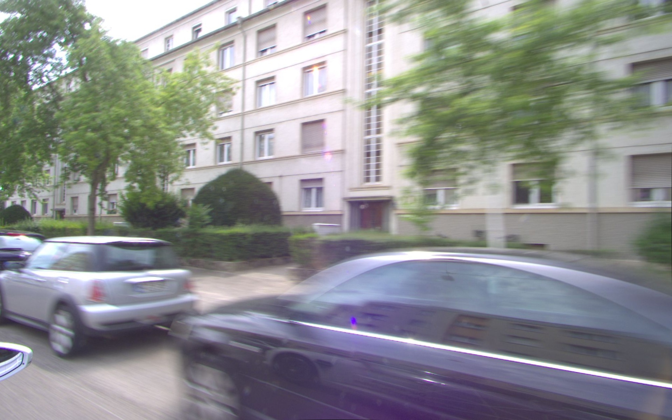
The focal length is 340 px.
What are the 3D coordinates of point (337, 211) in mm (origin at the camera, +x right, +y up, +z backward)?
(43, 241, -17427)

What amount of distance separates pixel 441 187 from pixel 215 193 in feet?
31.0

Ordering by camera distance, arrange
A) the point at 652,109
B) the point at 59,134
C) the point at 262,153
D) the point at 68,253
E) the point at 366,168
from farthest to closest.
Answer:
the point at 262,153
the point at 366,168
the point at 59,134
the point at 652,109
the point at 68,253

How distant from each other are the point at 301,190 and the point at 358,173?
3.57 metres

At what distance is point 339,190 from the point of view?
57.4 feet

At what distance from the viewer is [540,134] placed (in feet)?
20.0

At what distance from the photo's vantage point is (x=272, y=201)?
48.2 feet

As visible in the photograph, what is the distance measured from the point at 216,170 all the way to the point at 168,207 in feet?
15.7

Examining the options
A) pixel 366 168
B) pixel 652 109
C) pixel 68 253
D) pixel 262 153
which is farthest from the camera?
pixel 262 153

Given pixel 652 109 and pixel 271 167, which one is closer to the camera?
pixel 652 109

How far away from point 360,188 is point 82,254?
41.4 feet

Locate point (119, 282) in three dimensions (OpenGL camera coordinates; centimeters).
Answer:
(-274, -80, -434)

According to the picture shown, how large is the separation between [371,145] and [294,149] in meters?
4.43

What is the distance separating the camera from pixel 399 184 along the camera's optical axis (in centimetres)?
1583

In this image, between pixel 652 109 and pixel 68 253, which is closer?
pixel 68 253

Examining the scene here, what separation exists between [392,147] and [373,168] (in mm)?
1434

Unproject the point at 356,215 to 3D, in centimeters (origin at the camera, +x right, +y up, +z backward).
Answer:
(100, 2, -1724)

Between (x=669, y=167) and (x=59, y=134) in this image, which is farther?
(x=59, y=134)

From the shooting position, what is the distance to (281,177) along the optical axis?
64.3ft

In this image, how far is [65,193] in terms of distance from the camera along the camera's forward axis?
3590 centimetres

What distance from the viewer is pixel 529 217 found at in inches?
513

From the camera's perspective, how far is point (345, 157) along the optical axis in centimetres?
1754

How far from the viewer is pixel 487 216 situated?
13757mm
